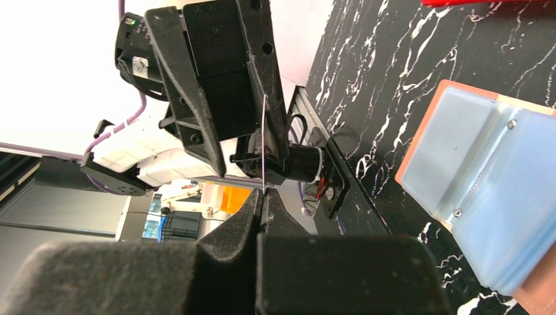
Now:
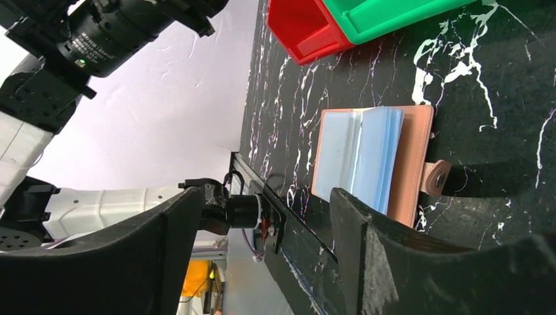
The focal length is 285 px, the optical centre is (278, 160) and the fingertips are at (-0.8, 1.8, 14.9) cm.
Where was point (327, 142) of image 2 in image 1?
[440, 129]
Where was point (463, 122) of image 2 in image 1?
out of view
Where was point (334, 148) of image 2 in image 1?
[450, 142]
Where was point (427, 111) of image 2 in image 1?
out of view
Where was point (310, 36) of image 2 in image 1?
out of view
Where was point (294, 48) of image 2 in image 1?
out of view
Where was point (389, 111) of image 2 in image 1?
out of view
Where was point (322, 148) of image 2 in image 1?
[428, 134]
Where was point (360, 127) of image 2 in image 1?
[507, 127]
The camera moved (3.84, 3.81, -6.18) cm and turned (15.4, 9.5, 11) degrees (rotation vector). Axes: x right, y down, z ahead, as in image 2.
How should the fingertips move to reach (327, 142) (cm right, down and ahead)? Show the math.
Same point in image 1: (440, 129)
Lens distortion: small
Corrected for the turn = (440, 129) rotated by (-15.4, -9.5, -11) degrees = (381, 181)
Parallax in x = 381 - 327 = 54 px
Pixels from centre = 381 - 278 = 103 px
Depth = (focal length * move right - pixels from centre * move ahead) / parallax = (285 * 3.84 - 103 * (-6.18)) / 54 = (1094.4 - (-636.54)) / 54 = 1730.94 / 54 = 32.1 cm
Right of the camera = (x - centre x) * depth / focal length = (327 - 278) * 32.1 / 285 = 5.5 cm
Down from the camera = (y - centre y) * depth / focal length = (142 - 160) * 32.1 / 285 = -2.0 cm
Offset = (right, down, depth) - fingertips = (5.5, -2.0, 32.1) - (-0.8, 1.8, 14.9) = (6.3, -3.8, 17.2) cm
Between the fingers? no
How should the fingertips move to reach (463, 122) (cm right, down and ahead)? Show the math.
Same point in image 1: out of view, so can't triangulate
Depth: about 18.3 cm
Right of the camera = (x - centre x) * depth / focal length = (463 - 278) * 18.3 / 285 = 11.9 cm
Down from the camera = (y - centre y) * depth / focal length = (122 - 160) * 18.3 / 285 = -2.4 cm
Offset = (right, down, depth) - fingertips = (11.9, -2.4, 18.3) - (-0.8, 1.8, 14.9) = (12.7, -4.2, 3.4) cm
Between the fingers? no
